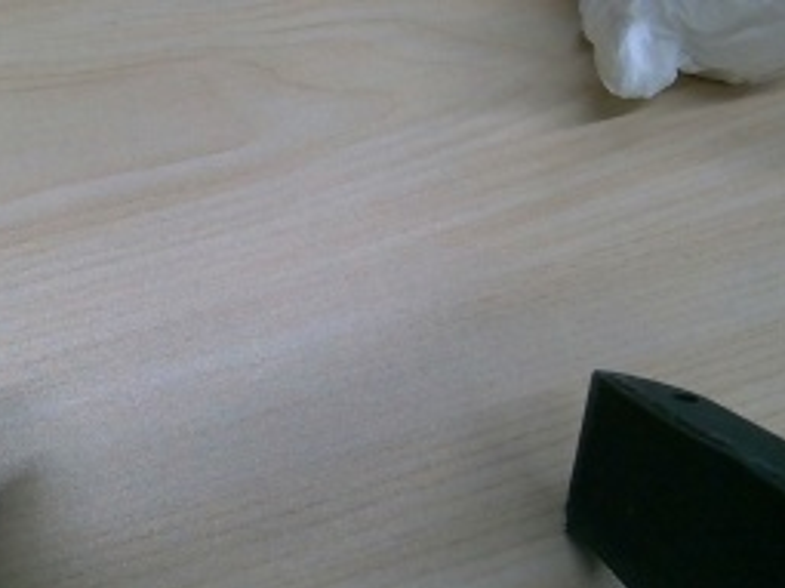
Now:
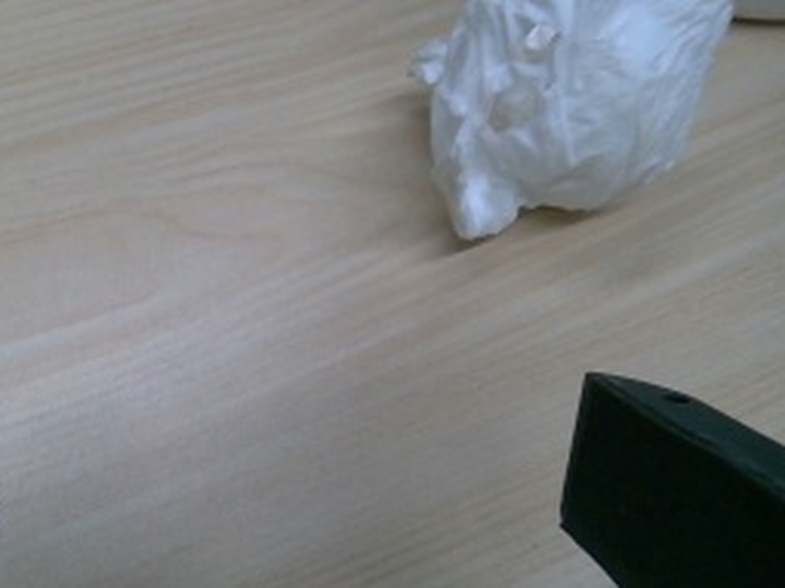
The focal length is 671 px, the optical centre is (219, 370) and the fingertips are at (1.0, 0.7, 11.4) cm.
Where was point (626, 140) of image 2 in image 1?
out of view
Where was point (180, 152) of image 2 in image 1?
[279, 3]
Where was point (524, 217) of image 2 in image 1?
[681, 83]
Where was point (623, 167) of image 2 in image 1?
out of view
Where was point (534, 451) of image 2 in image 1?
[696, 332]
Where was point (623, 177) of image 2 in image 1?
out of view
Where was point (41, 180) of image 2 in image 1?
[123, 22]
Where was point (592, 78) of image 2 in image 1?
out of view
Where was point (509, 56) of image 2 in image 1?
out of view
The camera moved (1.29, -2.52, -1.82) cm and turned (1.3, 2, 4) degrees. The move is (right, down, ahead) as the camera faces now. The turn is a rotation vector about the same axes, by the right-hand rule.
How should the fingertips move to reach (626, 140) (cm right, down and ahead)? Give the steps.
Same point in image 1: out of view, so can't triangulate
Estimated depth: about 13.3 cm
Right of the camera = (x - centre x) * depth / focal length = (626 - 219) * 13.3 / 671 = 8.1 cm
Down from the camera = (y - centre y) * depth / focal length = (140 - 370) * 13.3 / 671 = -4.6 cm
From the fingertips = (right, down, depth) - fingertips = (8.1, -4.6, 13.3) - (1.0, 0.7, 11.4) = (7.1, -5.3, 1.9) cm
Would closing now pinch that exact spot? no
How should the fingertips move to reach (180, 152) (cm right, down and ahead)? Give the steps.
Same point in image 1: (279, 3)
Lens distortion: small
Without the rotation = (279, 3) rotated by (-1.3, -2, -4) degrees = (230, 21)
Parallax in y = 21 - 152 = -131 px
Pixels from centre = 21 - 370 = -349 px
Depth = (focal length * move down - pixels from centre * move ahead) / parallax = (671 * (-2.52) - (-349) * (-1.82)) / (-131) = (-1690.92 - 635.18) / (-131) = -2326.1 / (-131) = 17.8 cm
Right of the camera = (x - centre x) * depth / focal length = (180 - 219) * 17.8 / 671 = -1.0 cm
Down from the camera = (y - centre y) * depth / focal length = (152 - 370) * 17.8 / 671 = -5.8 cm
From the fingertips = (right, down, depth) - fingertips = (-1.0, -5.8, 17.8) - (1.0, 0.7, 11.4) = (-2.0, -6.5, 6.4) cm
Would closing now pinch that exact spot? no
